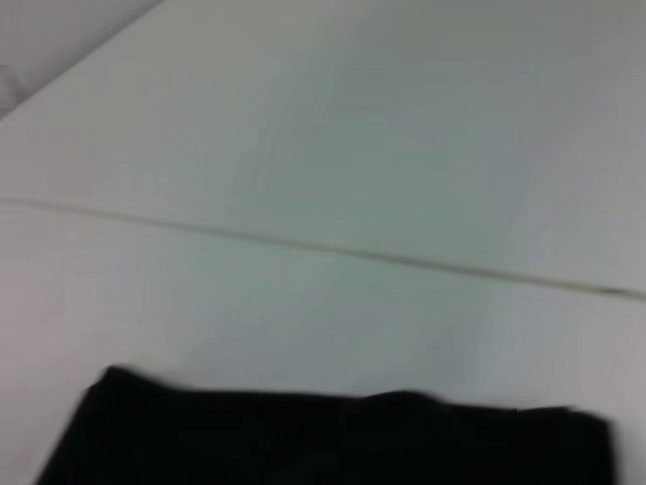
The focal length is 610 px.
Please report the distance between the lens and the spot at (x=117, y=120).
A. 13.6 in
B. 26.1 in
B. 26.1 in
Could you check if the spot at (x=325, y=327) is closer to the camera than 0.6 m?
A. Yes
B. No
A. Yes
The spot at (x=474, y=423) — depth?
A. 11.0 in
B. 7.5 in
A. 11.0 in
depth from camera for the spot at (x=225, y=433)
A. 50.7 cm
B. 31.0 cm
B. 31.0 cm
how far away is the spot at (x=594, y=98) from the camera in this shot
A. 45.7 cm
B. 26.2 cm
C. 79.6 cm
A. 45.7 cm
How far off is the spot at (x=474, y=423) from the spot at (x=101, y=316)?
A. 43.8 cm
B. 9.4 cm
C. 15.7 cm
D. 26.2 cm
D. 26.2 cm
